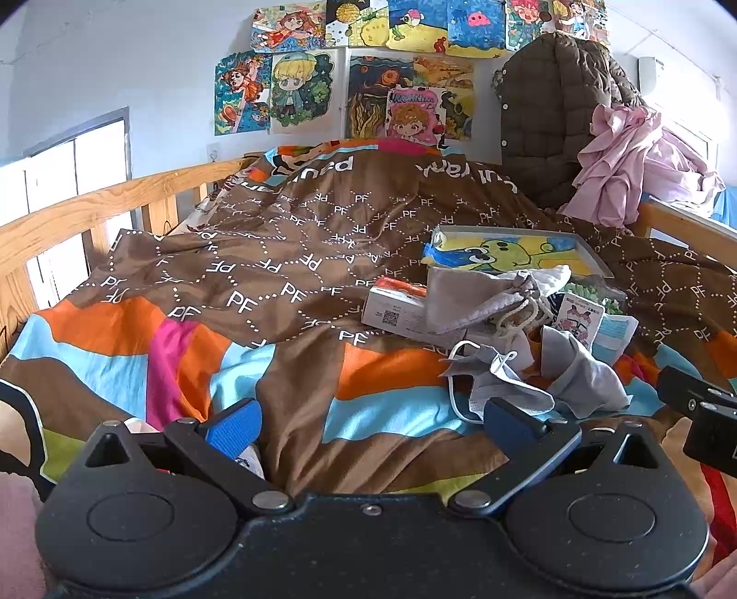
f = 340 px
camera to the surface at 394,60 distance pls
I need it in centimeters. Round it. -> About 112 centimetres
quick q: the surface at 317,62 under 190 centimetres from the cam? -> Yes
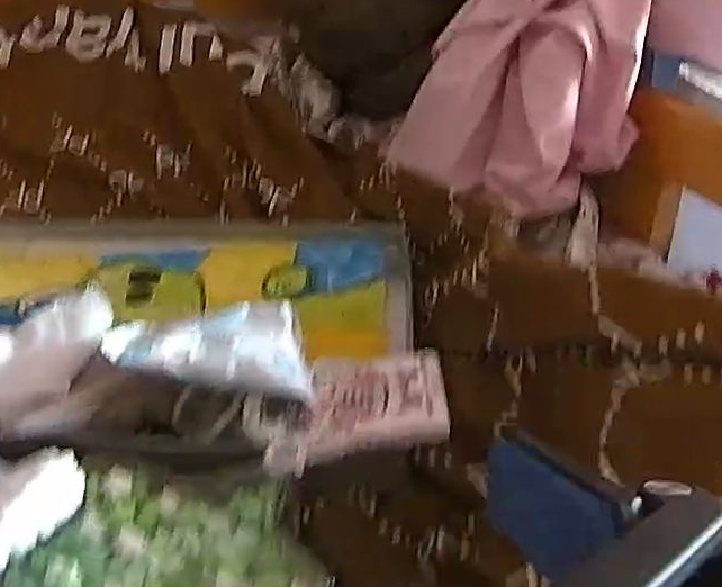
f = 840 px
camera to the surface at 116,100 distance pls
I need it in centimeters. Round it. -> About 74 centimetres
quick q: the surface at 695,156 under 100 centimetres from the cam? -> Yes
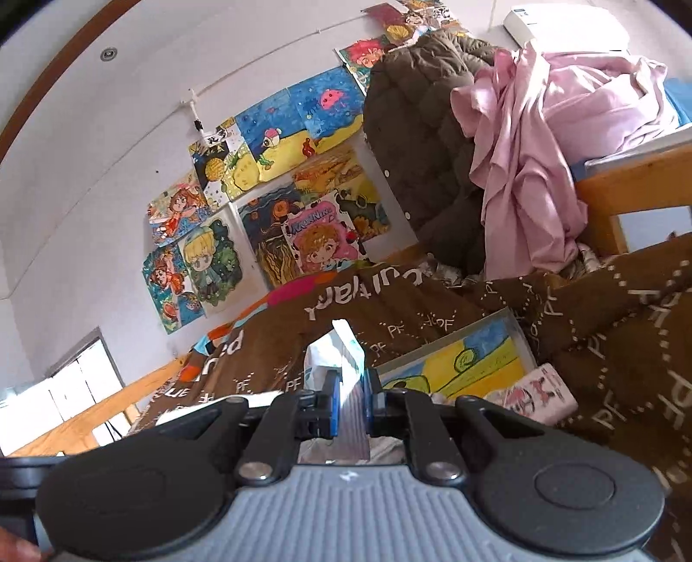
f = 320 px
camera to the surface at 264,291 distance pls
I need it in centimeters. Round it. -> About 124 centimetres
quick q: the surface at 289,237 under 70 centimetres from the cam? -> No
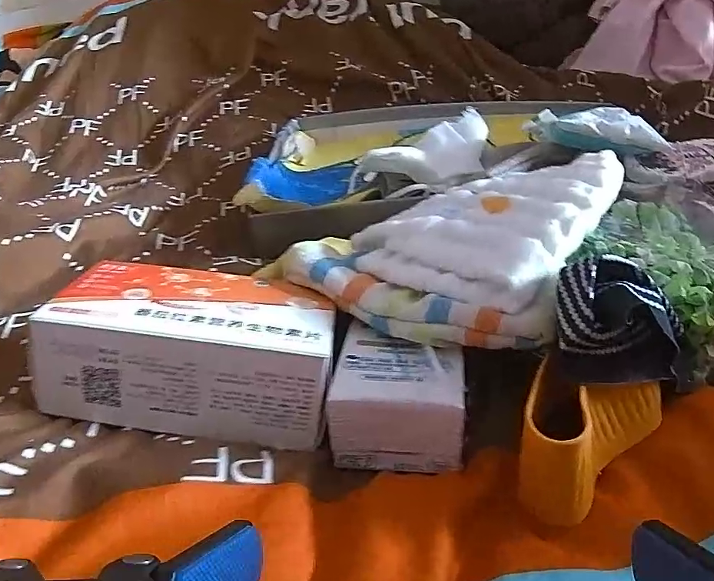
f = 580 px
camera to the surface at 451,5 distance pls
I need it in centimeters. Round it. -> About 93 centimetres
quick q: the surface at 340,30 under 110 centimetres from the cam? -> Yes
